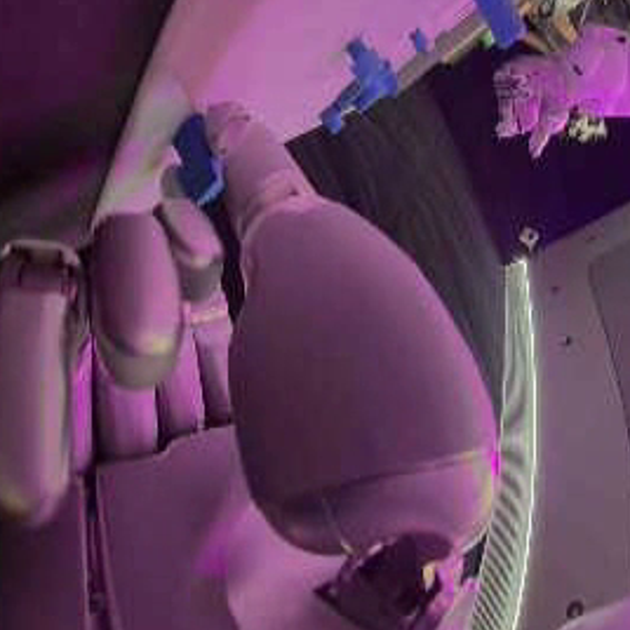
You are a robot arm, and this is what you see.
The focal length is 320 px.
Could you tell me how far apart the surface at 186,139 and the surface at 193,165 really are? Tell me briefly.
A string stretched from the surface at 186,139 to the surface at 193,165 would measure 10 millimetres.

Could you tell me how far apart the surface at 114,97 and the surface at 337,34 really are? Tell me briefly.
A string stretched from the surface at 114,97 to the surface at 337,34 would measure 81 millimetres.

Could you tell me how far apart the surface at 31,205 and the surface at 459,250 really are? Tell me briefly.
A string stretched from the surface at 31,205 to the surface at 459,250 would measure 1945 millimetres.

